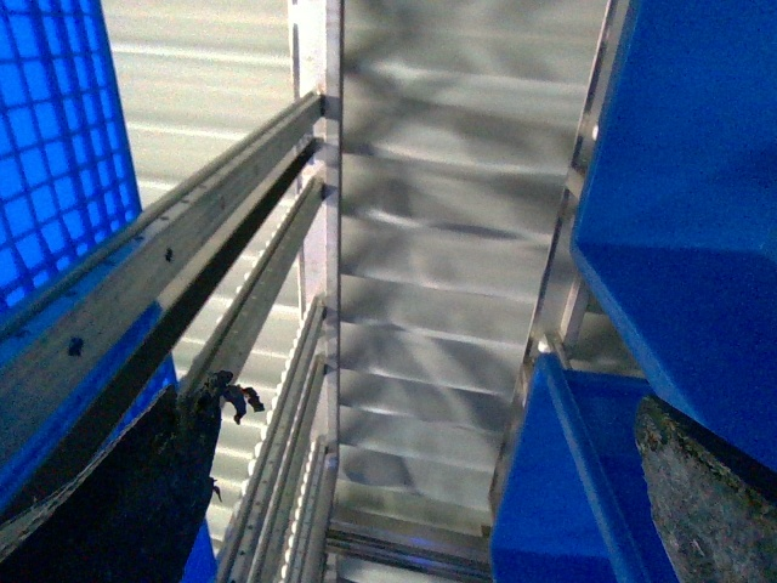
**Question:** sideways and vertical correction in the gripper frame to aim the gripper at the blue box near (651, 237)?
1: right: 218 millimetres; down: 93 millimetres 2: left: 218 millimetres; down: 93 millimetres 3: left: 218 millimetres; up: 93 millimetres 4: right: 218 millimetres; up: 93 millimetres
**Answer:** 1

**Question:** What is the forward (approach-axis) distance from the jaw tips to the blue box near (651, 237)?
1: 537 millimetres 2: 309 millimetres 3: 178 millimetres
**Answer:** 2

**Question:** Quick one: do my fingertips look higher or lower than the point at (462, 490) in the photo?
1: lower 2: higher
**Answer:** 2

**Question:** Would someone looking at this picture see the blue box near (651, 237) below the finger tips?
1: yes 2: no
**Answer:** 2

